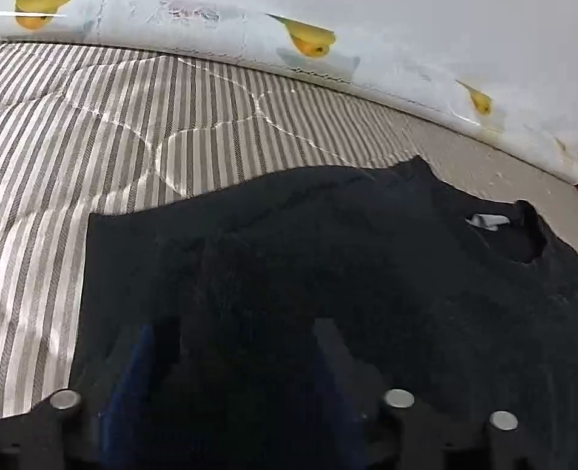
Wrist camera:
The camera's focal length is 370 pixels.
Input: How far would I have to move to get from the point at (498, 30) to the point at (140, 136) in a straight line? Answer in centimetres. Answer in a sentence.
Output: Measured in 3D, the distance from the point at (498, 30) to the point at (140, 136) is 45.3 centimetres.
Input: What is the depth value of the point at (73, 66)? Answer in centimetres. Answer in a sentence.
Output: Seen from the camera, the point at (73, 66) lies at a depth of 23.0 centimetres.
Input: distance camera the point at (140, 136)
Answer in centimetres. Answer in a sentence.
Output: The range from the camera to the point at (140, 136) is 21.2 centimetres.
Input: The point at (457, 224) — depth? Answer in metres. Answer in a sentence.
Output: Along the camera's viewing axis, the point at (457, 224) is 0.256 metres out.
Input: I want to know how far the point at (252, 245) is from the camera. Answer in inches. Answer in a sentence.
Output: The camera sees the point at (252, 245) at a depth of 6.8 inches.
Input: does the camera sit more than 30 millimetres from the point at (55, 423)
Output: Yes.
